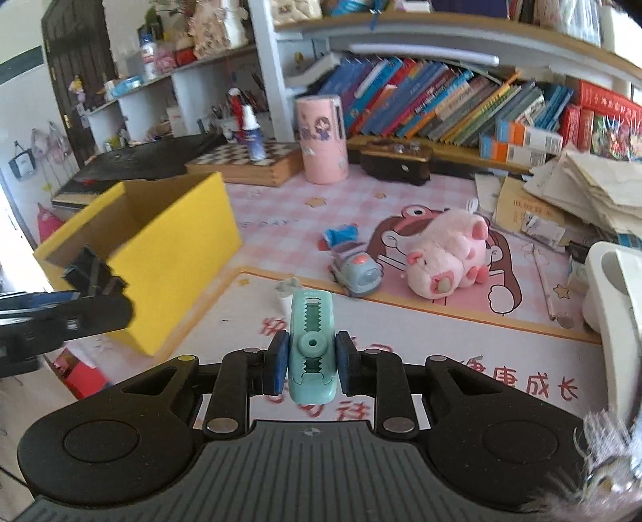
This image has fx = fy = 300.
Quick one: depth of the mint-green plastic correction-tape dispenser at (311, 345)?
Roughly 5.0 in.
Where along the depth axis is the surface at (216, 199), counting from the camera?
The camera is 13.8 in from the surface at (216, 199).
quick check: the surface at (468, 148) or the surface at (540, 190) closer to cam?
It's the surface at (540, 190).
